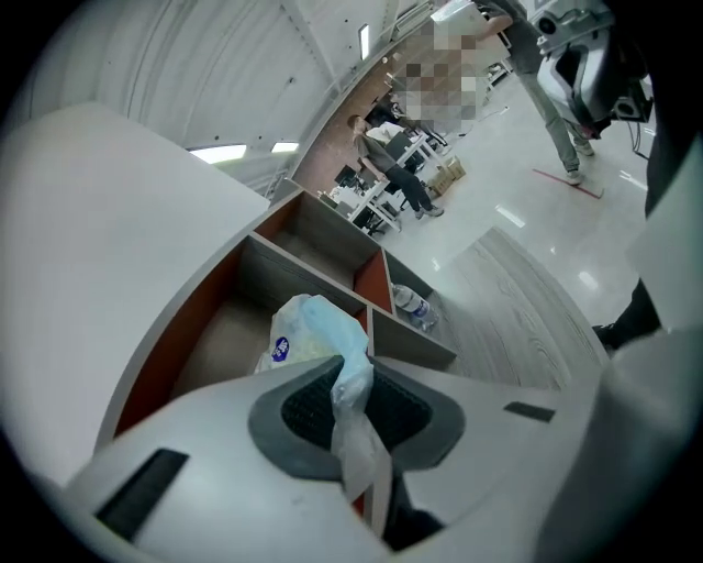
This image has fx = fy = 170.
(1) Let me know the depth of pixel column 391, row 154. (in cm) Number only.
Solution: 188.6
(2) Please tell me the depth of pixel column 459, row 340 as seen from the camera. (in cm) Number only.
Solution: 41.1
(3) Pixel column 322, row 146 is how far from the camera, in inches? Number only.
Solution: 151.4
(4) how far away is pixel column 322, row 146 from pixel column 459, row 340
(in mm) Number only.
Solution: 5255
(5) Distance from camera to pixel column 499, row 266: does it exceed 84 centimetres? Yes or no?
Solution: No.
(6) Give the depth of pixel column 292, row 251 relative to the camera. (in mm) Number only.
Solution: 426
